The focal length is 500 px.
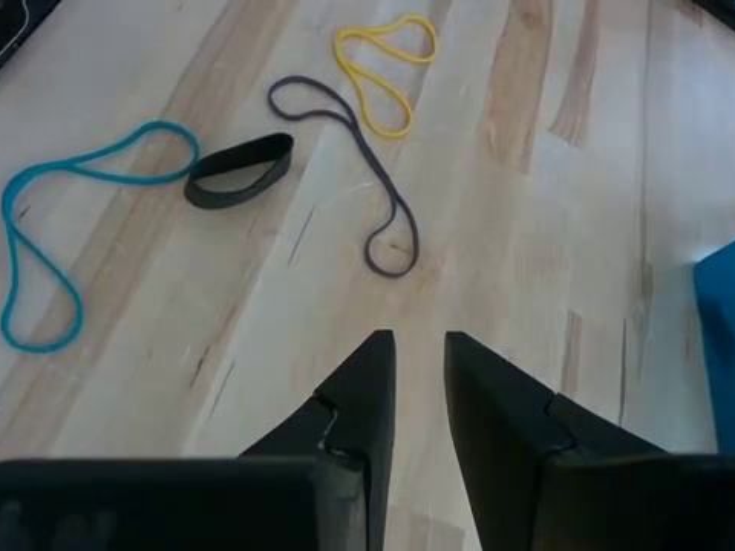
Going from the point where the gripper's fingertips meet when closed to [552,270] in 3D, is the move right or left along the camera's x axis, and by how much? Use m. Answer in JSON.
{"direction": "right", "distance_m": 0.100}

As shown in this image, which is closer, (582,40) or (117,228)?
(117,228)

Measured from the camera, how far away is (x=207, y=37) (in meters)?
0.271

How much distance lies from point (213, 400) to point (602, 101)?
0.357 metres

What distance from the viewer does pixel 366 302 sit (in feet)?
0.830

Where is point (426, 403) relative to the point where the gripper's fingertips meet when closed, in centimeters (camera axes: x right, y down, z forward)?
(1.5, 4.5, 13.7)

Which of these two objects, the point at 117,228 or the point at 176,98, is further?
the point at 176,98

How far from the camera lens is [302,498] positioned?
0.034 metres

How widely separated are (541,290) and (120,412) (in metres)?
0.229

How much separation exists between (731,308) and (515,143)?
0.180 m

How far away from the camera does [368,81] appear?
302 millimetres

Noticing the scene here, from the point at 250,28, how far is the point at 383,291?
168mm

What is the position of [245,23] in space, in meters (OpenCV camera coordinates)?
(-0.069, -0.143, 0.282)

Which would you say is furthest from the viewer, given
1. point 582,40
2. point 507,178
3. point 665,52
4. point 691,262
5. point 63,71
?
point 665,52

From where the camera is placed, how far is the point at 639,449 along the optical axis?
0.195 feet

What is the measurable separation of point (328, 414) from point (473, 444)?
0.032m

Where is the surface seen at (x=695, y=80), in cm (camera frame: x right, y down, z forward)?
(30.6, -18.2, 44.9)

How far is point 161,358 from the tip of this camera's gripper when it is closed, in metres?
0.143

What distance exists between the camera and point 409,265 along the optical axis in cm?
26.9

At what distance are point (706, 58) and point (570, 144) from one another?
248mm

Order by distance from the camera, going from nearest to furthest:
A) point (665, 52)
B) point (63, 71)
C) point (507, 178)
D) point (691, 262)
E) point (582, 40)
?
point (63, 71), point (507, 178), point (691, 262), point (582, 40), point (665, 52)

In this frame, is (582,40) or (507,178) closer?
(507,178)

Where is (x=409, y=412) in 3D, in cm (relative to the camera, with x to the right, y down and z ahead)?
(2.0, 6.6, 24.2)

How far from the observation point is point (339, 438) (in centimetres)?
6.2

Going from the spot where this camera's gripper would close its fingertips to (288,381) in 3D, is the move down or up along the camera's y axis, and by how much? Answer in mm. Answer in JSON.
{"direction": "down", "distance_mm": 30}

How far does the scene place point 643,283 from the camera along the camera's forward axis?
0.333m

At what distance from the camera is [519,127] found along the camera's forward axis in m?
0.338
